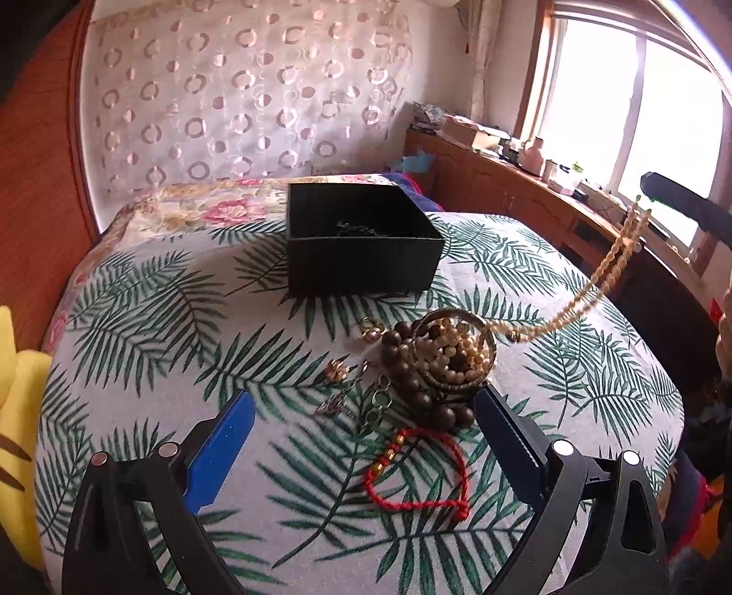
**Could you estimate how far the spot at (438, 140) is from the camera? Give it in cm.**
166.5 cm

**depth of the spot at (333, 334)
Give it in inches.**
8.2 in

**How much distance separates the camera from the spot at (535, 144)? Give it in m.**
1.214 m

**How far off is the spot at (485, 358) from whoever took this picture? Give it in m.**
0.177 m

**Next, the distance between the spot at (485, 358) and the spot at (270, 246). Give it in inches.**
9.2 in

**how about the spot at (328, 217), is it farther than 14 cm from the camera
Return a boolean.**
true

